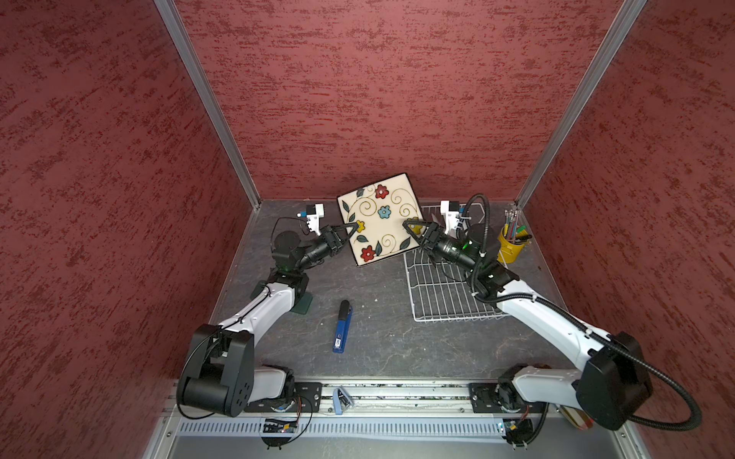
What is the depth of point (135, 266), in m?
0.64
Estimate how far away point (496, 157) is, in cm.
111.6
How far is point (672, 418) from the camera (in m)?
0.63
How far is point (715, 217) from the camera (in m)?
0.56
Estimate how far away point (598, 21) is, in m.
0.77
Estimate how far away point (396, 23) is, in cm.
75.4
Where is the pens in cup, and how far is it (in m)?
(513, 232), 0.999 m
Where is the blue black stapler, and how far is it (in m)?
(344, 316), 0.855 m
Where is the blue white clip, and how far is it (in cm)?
(342, 400), 73.0 cm
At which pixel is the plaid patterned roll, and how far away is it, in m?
(577, 417), 0.701 m
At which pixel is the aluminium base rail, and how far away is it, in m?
(344, 407), 0.732 m
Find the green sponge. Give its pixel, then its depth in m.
(303, 310), 0.905 m
